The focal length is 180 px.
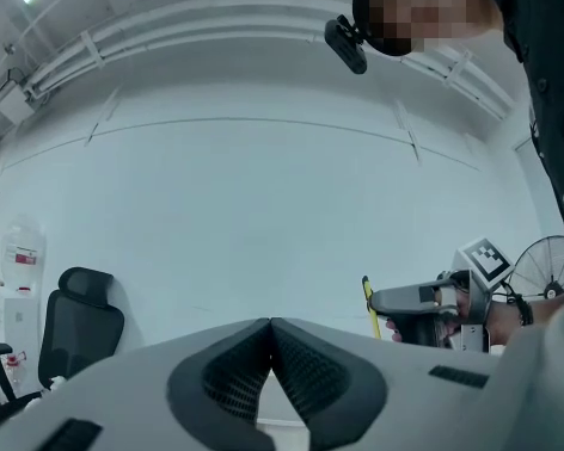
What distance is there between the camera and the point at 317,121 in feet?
3.459

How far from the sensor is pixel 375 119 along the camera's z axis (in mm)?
1133

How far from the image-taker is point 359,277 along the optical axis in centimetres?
79.4

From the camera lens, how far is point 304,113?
1.068m

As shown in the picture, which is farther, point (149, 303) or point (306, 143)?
point (306, 143)

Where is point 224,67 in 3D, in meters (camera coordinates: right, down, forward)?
(-0.474, -1.379, 1.230)

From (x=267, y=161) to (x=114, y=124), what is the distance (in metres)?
1.319

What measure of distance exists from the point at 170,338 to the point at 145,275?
1.066 ft

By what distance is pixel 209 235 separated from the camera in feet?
2.618

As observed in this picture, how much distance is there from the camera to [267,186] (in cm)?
89.3

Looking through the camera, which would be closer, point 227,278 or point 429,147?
point 227,278

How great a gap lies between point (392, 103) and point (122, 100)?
234.0cm

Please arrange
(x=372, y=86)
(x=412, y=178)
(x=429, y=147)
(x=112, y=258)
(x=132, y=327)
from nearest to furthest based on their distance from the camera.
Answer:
(x=132, y=327) → (x=112, y=258) → (x=412, y=178) → (x=429, y=147) → (x=372, y=86)

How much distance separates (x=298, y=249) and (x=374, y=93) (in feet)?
4.857

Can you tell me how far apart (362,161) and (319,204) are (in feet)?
1.334

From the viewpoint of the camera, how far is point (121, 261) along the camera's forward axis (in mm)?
717

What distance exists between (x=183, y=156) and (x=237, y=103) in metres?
0.534

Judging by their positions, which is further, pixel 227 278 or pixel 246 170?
pixel 246 170

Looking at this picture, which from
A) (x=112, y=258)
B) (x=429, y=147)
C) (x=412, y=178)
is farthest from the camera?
(x=429, y=147)

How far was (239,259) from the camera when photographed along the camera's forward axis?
30.64 inches

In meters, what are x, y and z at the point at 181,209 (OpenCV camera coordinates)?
(-0.505, -0.085, 0.825)

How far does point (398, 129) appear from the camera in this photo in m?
1.111

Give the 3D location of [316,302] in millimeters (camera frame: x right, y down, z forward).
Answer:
(152, 337, 747)
